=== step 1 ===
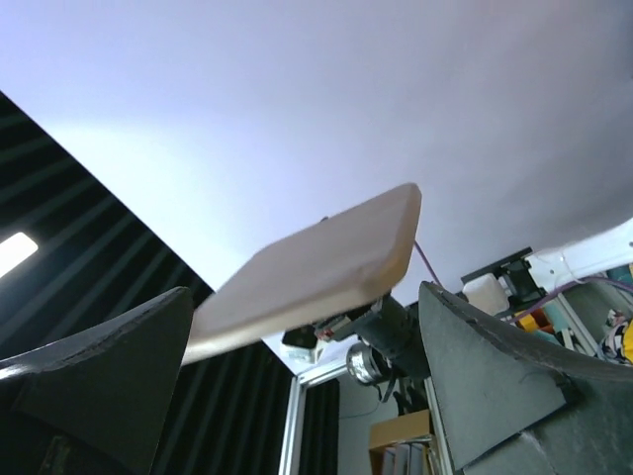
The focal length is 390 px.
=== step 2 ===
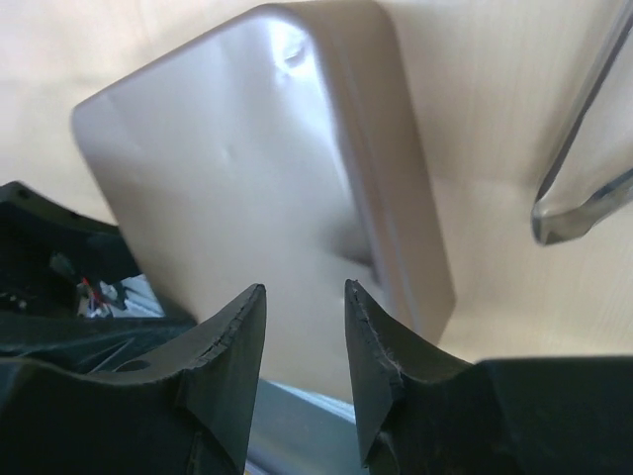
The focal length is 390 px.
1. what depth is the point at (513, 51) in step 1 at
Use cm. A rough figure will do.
62
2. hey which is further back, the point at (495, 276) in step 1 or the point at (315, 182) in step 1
point at (315, 182) in step 1
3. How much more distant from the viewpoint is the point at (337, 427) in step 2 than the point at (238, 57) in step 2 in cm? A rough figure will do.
23
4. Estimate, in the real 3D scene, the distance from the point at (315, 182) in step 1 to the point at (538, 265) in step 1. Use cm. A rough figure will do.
42
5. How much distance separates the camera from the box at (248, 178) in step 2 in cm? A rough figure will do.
16
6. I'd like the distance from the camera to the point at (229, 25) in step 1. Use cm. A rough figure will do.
63
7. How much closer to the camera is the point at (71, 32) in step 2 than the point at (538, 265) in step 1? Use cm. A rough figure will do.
33
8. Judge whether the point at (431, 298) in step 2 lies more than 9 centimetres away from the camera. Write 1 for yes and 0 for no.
1
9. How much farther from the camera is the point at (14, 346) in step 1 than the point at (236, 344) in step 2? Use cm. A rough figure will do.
95
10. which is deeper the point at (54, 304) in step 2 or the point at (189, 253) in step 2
point at (54, 304) in step 2
